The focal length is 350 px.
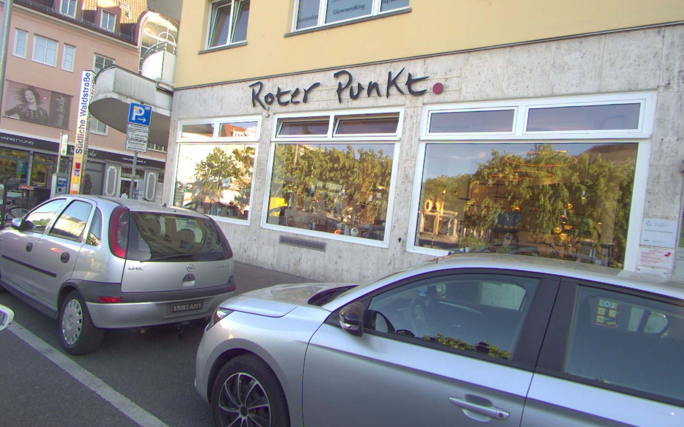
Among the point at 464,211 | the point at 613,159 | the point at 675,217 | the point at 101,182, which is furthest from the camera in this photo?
the point at 101,182

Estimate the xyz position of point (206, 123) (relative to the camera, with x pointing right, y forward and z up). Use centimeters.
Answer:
(-368, 947, 258)

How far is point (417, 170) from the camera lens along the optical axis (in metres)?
6.41

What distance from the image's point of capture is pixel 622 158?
7.35 meters

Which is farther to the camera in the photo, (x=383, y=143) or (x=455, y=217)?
(x=455, y=217)

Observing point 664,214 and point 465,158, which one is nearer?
point 664,214

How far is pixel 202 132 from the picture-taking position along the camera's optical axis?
10.8 meters

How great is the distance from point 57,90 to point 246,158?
15.7m

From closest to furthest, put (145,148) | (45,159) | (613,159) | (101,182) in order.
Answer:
(145,148), (613,159), (45,159), (101,182)

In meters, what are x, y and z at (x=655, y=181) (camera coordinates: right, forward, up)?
(4.16, 4.69, 0.53)

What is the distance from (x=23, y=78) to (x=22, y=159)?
7.41 metres

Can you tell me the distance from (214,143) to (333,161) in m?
8.07

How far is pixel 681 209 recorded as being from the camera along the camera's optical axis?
4.55 m

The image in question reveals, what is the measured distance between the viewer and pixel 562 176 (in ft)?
41.1

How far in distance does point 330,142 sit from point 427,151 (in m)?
2.06

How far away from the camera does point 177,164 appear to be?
10.0 metres

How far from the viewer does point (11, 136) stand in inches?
818

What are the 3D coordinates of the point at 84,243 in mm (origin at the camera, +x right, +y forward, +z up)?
(-2450, 3328, -192)

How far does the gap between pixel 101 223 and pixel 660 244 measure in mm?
6608

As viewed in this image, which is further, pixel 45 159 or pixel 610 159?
pixel 45 159

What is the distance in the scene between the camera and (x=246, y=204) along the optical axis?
29.1 ft

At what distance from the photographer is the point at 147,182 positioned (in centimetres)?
2531

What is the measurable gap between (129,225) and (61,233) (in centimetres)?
96
